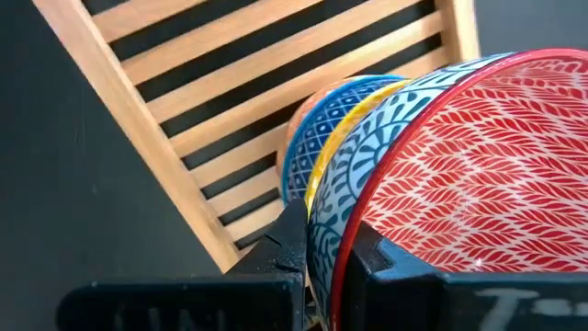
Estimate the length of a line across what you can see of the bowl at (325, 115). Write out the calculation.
Real span ≈ 7.5 cm
Edge pixels: (281, 184), (373, 75)
Span in pixels = √((373 − 281)² + (184 − 75)²) = 143 px
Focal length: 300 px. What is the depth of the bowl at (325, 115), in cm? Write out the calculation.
Depth = focal length × real span / span in pixels = 300 × 7.5 / 143 = 15.7 cm
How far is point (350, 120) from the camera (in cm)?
13.3
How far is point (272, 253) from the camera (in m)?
0.067
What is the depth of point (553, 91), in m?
0.102
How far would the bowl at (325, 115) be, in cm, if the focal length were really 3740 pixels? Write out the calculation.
Depth = focal length × real span / span in pixels = 3740 × 7.5 / 143 = 196.2 cm
